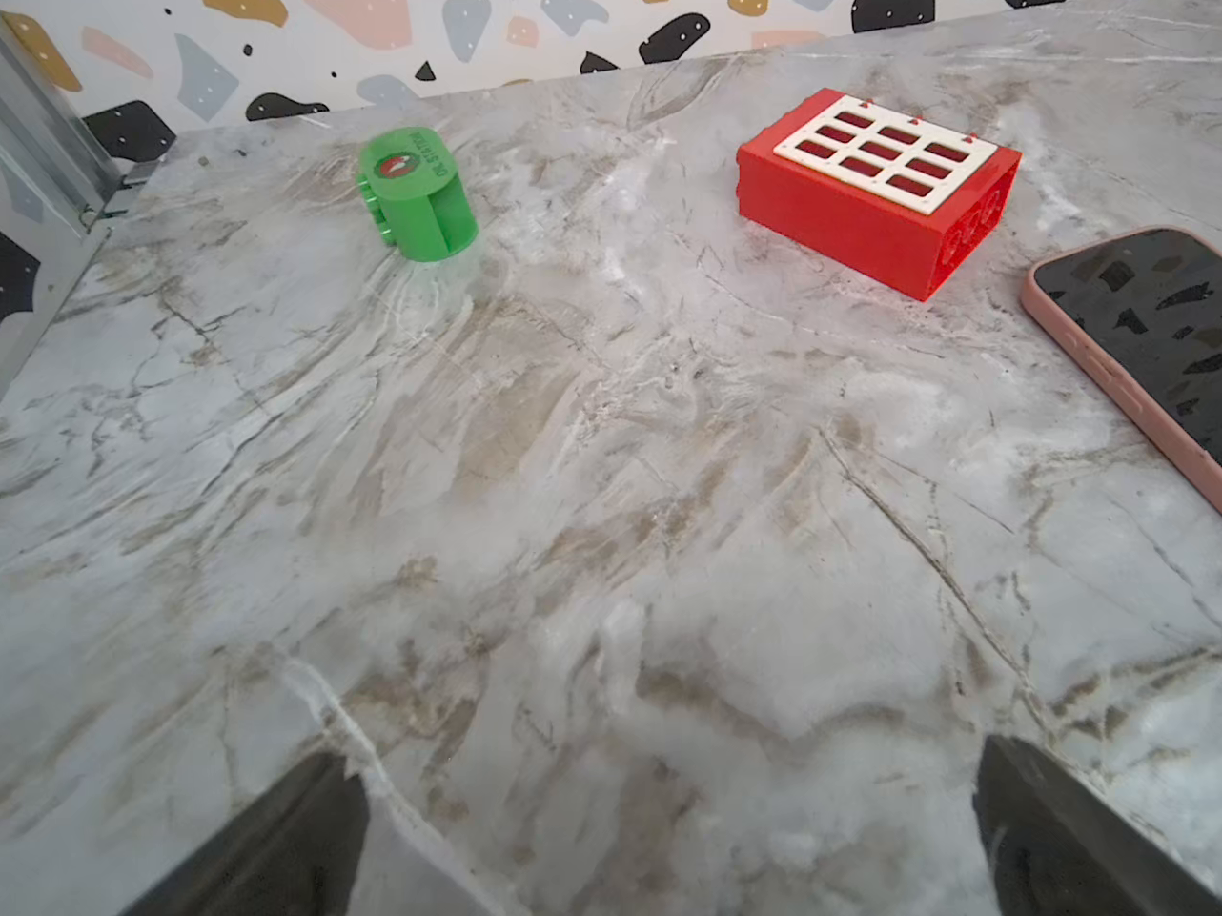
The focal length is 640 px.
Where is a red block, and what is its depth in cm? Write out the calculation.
Pixel: (912, 159)
Edges: (841, 262), (895, 112)
Apparent size = √((895 − 841)² + (262 − 112)²) = 159 px
Physical size ≈ 6.8 cm
Distance = focal length × physical size ÷ apparent size = 640 × 6.8 ÷ 159 = 27.4 cm
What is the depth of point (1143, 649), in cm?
16.9
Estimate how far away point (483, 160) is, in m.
0.345
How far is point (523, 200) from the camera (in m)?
0.319
